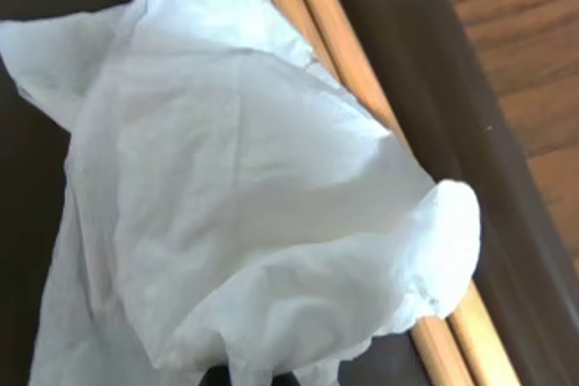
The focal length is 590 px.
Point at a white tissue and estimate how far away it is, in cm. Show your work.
Pixel: (267, 242)
Endpoints: (59, 232), (477, 214)
Size in the image = sqrt((477 - 59)^2 + (232 - 214)^2) = 418 px
True size: about 7.8 cm
Depth = focal length * true size / size in the image = 590 * 7.8 / 418 = 11.0 cm
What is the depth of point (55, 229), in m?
0.114
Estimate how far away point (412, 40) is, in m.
0.130
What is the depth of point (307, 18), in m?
0.120
